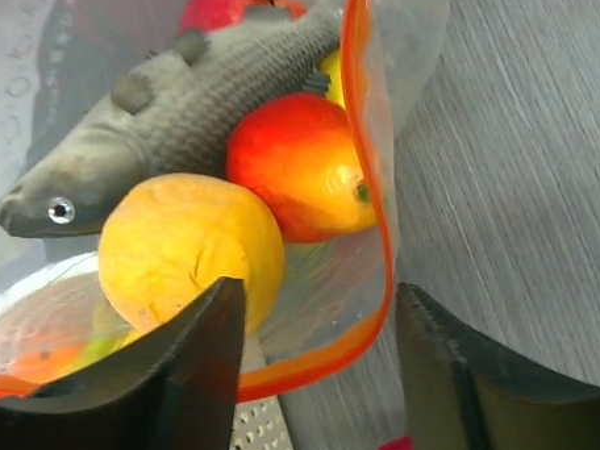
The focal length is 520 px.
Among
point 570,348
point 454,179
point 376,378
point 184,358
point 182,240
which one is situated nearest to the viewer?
point 184,358

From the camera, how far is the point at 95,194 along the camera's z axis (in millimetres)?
194

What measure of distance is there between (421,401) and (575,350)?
0.185 m

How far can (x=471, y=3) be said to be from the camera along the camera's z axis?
27.5cm

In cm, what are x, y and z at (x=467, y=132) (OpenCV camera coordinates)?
(9.2, -5.1, 27.9)

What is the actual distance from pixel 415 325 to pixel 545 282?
175mm

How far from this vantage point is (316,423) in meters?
0.339

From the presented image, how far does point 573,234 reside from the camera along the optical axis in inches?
9.93

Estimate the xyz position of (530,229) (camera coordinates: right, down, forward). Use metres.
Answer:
(0.121, 0.002, 0.263)

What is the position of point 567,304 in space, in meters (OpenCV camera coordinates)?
(0.137, 0.041, 0.255)

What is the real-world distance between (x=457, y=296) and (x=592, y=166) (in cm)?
9.8

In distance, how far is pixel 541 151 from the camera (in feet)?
0.850

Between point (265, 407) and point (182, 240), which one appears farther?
point (265, 407)

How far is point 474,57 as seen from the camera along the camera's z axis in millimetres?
275

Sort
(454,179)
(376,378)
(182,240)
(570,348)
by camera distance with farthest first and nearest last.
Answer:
1. (376,378)
2. (454,179)
3. (570,348)
4. (182,240)

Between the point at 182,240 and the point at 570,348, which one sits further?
the point at 570,348

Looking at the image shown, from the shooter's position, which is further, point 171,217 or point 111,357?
point 171,217

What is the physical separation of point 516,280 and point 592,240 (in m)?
0.043

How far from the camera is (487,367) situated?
8.2 cm

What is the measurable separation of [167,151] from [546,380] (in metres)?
0.162

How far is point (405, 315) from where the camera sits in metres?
0.130

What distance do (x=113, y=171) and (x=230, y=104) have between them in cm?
5.3

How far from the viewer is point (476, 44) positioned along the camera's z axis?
275 millimetres
